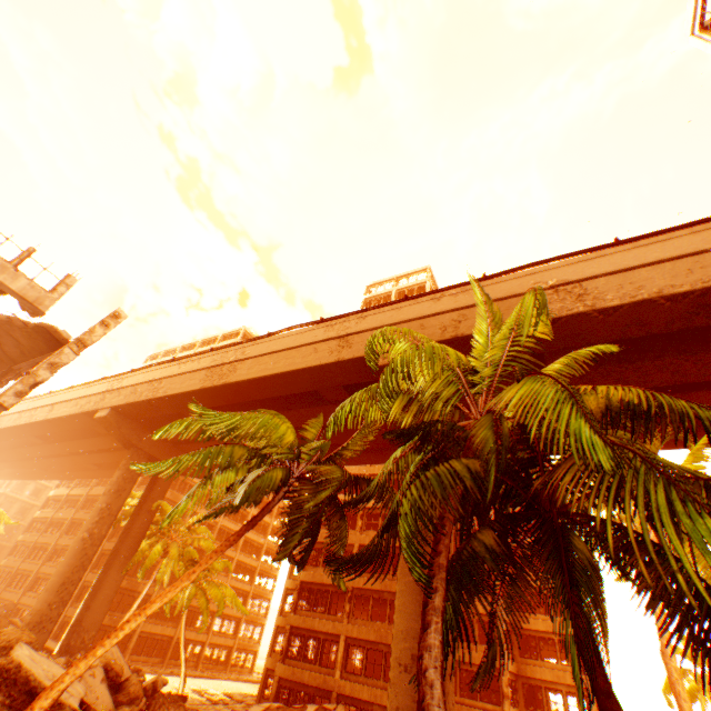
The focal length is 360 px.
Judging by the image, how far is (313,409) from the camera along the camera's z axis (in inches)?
877

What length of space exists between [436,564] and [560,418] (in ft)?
9.14

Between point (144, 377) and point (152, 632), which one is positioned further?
point (152, 632)

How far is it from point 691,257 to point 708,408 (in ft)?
33.6

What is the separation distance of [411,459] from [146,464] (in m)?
6.90

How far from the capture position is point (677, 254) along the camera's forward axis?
42.0 ft

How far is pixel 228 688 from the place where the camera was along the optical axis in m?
34.2

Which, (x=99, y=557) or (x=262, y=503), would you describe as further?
(x=262, y=503)

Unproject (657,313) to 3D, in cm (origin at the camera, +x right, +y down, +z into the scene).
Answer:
(1103, -152, 1300)

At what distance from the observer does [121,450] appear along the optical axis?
112 ft

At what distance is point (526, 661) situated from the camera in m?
27.8

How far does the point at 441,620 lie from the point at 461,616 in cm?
78

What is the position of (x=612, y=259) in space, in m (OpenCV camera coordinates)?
(10.11, -3.78, 13.98)

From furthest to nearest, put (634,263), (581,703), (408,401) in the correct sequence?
(634,263)
(408,401)
(581,703)

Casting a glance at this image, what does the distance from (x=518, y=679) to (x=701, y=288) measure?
31310 mm

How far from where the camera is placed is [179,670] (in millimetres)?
37594

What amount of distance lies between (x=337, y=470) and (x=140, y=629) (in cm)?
4312

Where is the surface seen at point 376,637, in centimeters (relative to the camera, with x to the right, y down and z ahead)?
(142, 1946, 2456)

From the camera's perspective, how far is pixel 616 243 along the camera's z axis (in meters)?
14.4

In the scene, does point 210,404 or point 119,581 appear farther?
point 119,581

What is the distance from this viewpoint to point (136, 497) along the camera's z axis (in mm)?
33375

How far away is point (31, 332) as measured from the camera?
14.6 metres

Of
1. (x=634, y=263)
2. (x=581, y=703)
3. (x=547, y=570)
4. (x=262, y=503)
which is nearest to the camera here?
(x=581, y=703)
